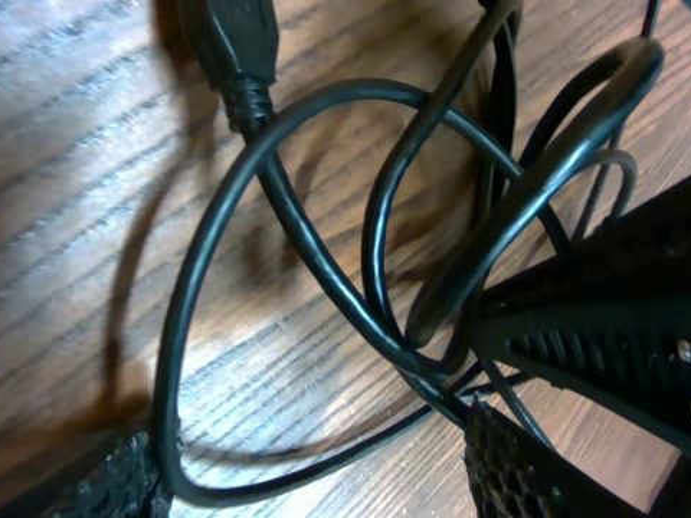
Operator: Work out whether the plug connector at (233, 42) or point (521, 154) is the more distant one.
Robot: point (521, 154)
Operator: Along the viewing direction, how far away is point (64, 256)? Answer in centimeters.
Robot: 8.2 centimeters
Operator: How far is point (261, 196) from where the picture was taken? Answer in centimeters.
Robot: 10.4 centimeters
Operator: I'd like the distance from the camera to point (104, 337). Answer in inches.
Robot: 3.5 inches
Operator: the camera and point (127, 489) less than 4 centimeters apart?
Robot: no
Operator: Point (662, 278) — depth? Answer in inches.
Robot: 3.9 inches
